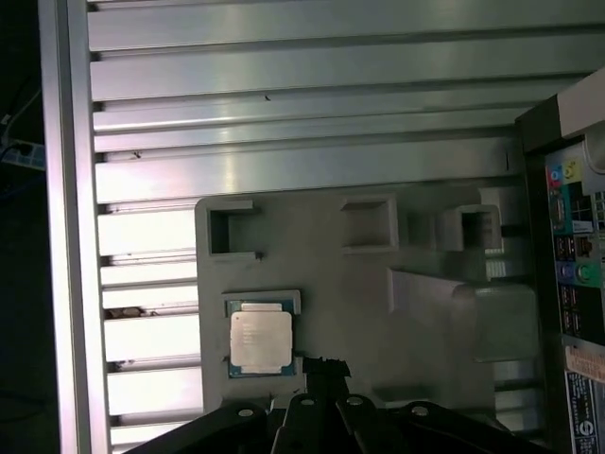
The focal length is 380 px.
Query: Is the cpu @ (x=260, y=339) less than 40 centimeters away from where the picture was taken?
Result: yes
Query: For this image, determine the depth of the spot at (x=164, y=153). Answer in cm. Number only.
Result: 28.9
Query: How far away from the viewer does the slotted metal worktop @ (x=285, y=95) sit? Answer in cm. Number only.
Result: 29.2
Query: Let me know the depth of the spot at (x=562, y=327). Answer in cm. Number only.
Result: 27.0
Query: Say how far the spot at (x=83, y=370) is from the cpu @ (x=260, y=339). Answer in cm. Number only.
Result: 13.9
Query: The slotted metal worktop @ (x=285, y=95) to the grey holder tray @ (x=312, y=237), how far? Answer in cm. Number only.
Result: 11.4
